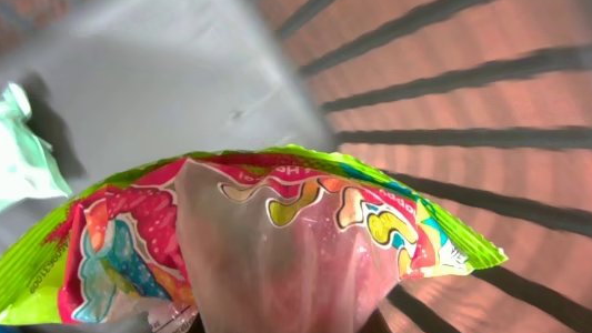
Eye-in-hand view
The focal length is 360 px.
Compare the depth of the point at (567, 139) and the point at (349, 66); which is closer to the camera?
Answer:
the point at (567, 139)
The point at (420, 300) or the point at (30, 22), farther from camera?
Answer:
the point at (30, 22)
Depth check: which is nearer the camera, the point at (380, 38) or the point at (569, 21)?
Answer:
the point at (569, 21)
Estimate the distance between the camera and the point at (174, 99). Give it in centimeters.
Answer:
28.6cm
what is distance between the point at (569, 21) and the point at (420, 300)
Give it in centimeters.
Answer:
13.2cm
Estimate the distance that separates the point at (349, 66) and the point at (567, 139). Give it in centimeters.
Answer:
12.8cm
